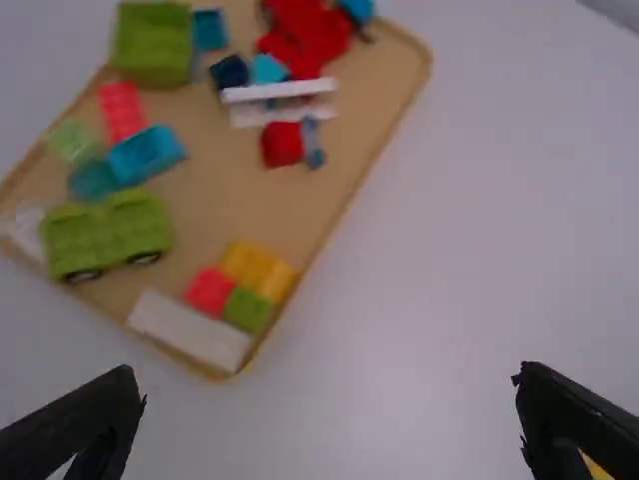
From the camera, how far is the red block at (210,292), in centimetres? 31.4 centimetres
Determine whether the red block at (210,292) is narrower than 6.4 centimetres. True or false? True
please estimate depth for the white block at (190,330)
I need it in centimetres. 31.6 centimetres
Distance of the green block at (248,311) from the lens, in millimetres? 313 millimetres
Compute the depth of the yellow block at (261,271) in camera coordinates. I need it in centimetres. 32.6 centimetres
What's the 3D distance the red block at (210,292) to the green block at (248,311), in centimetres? 3.4 centimetres
